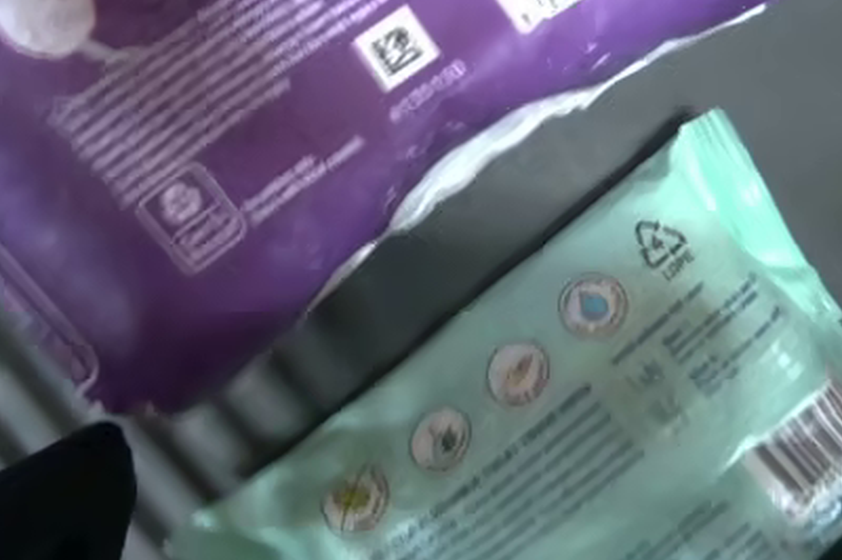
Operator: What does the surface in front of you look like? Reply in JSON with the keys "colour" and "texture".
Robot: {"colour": "grey", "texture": "partly smooth, with ridges or stripes towards the lower left"}
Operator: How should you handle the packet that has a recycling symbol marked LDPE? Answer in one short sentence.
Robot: Grip it gently around its middle so the soft plastic wrapping doesn't tear.
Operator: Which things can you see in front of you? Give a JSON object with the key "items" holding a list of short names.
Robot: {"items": ["purple plastic packet", "light green plastic packet"]}
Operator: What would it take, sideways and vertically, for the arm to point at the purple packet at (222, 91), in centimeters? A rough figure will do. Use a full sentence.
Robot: The sideways and vertical offset from the gripper's axis to the purple packet at (222, 91) is 3 cm left and 5 cm up.
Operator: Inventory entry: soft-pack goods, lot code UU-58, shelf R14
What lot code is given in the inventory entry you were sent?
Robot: Lot code UU-58
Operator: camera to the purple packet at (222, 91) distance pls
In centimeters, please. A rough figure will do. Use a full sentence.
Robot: The range from the camera to the purple packet at (222, 91) is 9 cm.
